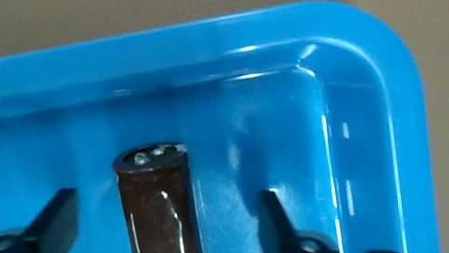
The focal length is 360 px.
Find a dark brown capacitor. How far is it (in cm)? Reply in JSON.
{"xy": [161, 222], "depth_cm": 13.0}
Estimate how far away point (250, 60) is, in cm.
13.1
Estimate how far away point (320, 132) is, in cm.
15.1
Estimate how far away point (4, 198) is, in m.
0.16
